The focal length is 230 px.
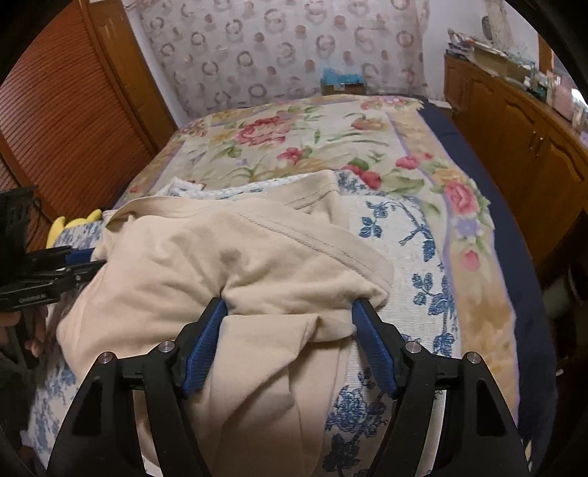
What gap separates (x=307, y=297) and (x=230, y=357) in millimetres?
45

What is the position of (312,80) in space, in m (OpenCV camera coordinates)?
(0.201, -1.278, 1.442)

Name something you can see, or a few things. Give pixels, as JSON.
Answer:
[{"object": "wooden slatted door", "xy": [59, 110]}, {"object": "yellow soft toy", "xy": [56, 230]}]

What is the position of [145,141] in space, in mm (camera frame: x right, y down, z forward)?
(-808, -581, 1013)

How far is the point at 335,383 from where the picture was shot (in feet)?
0.326

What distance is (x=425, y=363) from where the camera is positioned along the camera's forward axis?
0.060 meters

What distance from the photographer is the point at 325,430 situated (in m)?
0.085

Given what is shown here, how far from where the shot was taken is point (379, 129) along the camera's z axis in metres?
0.724

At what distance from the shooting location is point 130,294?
10.2 centimetres

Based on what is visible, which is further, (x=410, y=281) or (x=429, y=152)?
(x=429, y=152)

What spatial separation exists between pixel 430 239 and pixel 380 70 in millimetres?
1803

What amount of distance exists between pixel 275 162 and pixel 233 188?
0.543ft

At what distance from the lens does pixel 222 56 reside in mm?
1307

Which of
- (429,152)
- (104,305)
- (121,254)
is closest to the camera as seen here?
(104,305)

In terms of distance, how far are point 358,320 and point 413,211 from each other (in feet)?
0.326

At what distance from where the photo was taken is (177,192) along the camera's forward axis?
2.298 ft

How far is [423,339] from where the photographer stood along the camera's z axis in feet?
0.330

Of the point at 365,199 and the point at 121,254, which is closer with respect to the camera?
the point at 121,254
